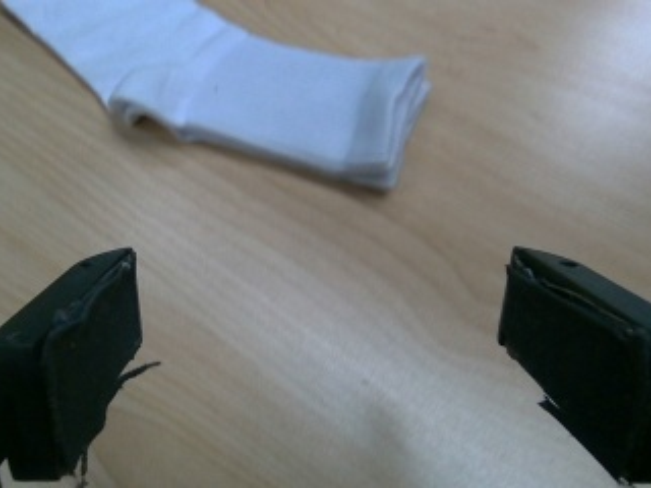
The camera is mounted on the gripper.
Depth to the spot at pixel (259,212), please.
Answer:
around 0.197 m
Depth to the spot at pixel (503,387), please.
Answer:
around 0.168 m
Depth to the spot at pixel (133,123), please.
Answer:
around 0.214 m
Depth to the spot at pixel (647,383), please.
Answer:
around 0.066 m
